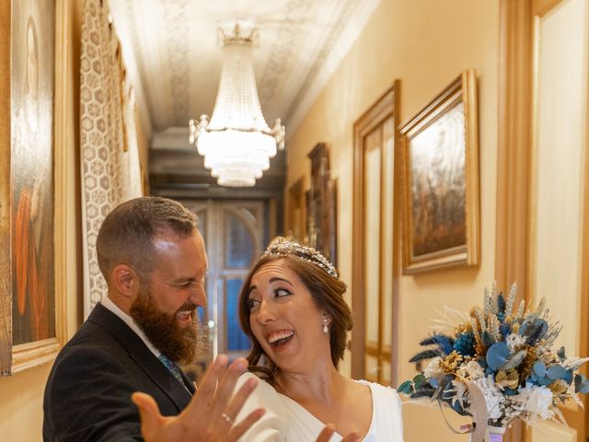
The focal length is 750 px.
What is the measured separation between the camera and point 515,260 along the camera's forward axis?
3.14 metres

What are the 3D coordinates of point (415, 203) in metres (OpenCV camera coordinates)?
(0.69, -0.10, 4.27)

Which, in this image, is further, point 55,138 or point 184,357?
point 55,138

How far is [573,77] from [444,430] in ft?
6.13

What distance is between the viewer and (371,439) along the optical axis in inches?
93.5

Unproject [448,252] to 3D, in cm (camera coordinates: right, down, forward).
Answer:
(77, 16, 373)

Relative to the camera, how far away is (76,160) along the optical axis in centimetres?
386

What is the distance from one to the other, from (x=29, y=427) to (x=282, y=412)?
133 cm

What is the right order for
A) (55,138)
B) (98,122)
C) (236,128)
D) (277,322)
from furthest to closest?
(236,128) → (98,122) → (55,138) → (277,322)

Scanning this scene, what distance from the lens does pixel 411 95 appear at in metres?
4.50

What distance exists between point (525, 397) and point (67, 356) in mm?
1176

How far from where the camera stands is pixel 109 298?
197cm

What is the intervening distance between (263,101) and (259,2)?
9.19 ft

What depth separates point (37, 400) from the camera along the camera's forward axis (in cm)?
320

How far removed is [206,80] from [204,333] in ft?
18.8

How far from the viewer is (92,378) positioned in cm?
167

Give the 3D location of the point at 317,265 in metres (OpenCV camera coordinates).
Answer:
(0.08, 0.15, 2.56)

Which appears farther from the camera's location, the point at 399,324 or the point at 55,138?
the point at 399,324

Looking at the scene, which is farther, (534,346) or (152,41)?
(152,41)

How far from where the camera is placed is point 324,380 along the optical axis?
8.08 ft

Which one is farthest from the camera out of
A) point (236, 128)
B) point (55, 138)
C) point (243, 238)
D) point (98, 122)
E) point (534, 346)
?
point (243, 238)

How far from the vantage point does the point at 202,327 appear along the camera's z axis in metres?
2.31

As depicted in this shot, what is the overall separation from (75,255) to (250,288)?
5.43ft
